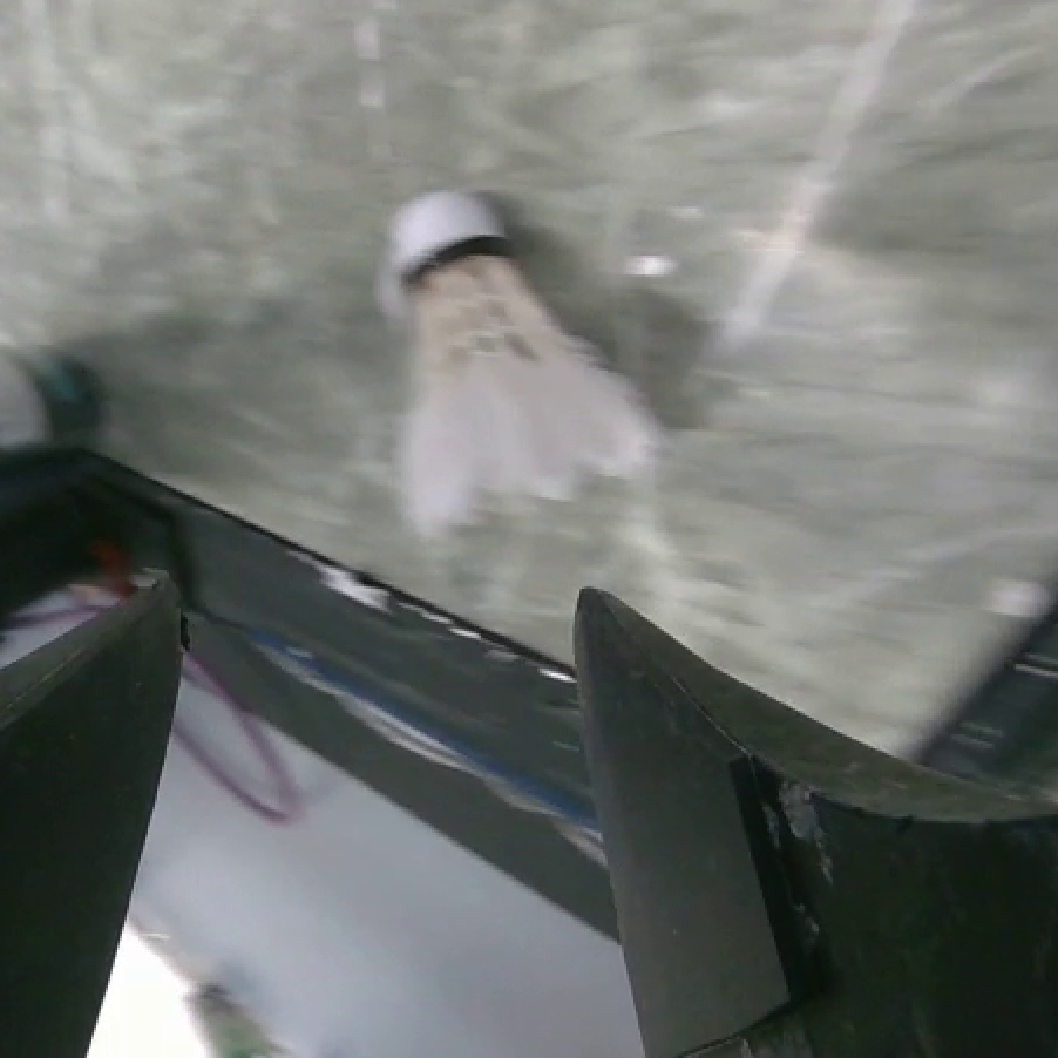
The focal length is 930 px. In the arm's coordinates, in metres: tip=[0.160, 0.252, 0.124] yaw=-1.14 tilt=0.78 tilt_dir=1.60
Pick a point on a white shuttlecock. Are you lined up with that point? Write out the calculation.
White shuttlecock: at (519, 414)
Where the gripper would land if it went straight down: (714, 369)
Gap right in the picture: about -0.024 m
Gap up in the picture: about -0.003 m
Picture right, in the arm's axes = (cos(yaw), sin(yaw)) = (cos(-1.14), sin(-1.14)) = (0.418, -0.909)
Picture up, in the arm's axes = (-sin(yaw), cos(yaw)) = (0.909, 0.418)
Move = gap right * picture right + gap up * picture up = -0.024 * (0.418, -0.909) + (-0.003) * (0.909, 0.418) = (-0.013, 0.021) m
Target = tip + move = (0.160, 0.252) + (-0.013, 0.021) = (0.147, 0.273) m
Length of the move = sqrt((-0.013)^2 + 0.021^2) = 0.025 m
Lined up (within 0.02 m)? 0.025 >= 0.02, so no
